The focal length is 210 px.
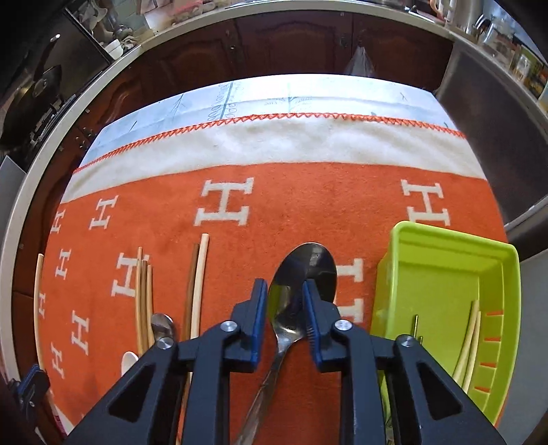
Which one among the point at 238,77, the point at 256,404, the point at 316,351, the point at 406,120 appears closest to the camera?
the point at 316,351

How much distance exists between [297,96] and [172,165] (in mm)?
171

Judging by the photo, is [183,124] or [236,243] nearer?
[236,243]

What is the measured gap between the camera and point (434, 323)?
0.114 m

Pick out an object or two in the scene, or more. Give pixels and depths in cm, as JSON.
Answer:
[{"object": "green tray", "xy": [442, 274], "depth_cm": 12.5}, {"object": "large metal spoon", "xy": [308, 264], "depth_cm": 11.9}]

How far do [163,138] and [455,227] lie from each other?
1.102ft

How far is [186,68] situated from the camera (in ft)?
1.725

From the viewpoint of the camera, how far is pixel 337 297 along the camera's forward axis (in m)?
0.133

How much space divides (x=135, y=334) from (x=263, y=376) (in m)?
0.115

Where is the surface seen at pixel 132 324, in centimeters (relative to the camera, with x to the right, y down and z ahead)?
(-13.1, 7.8, 13.7)

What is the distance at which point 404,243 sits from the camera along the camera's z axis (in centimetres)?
11.1

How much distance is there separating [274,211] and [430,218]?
132 millimetres

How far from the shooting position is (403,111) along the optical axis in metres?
0.203

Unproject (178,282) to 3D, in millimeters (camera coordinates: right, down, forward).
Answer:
(-82, 37, 148)

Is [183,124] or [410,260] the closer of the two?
[410,260]

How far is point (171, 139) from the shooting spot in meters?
0.214

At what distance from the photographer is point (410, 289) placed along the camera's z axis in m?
0.126

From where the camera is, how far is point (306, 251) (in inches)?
4.80
